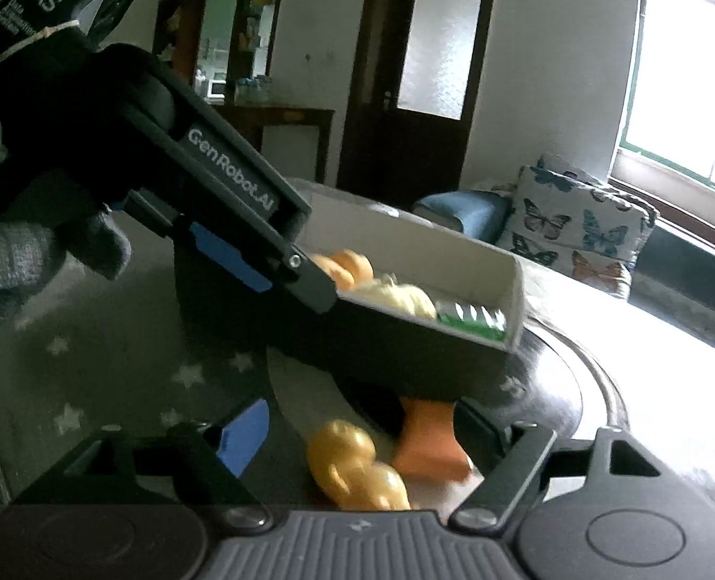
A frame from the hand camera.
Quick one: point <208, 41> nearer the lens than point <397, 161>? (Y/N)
N
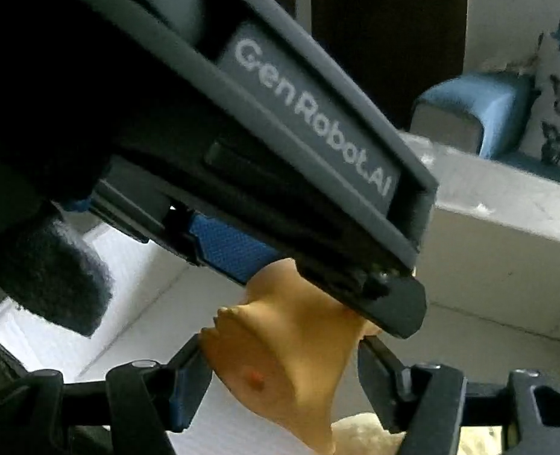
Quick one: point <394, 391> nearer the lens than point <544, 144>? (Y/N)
Y
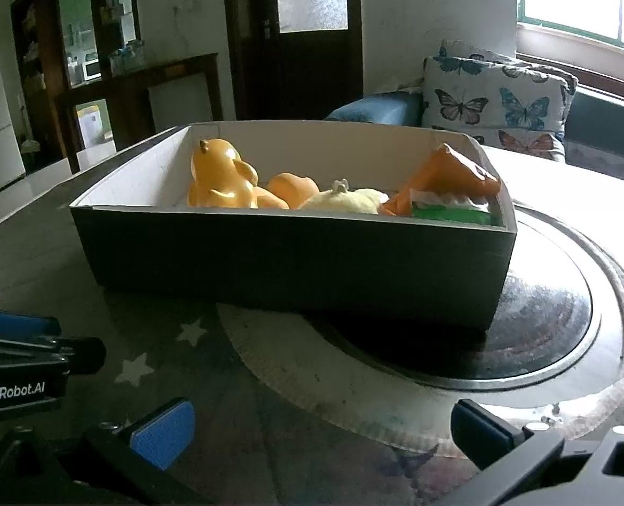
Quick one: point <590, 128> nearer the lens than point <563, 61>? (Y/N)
Y
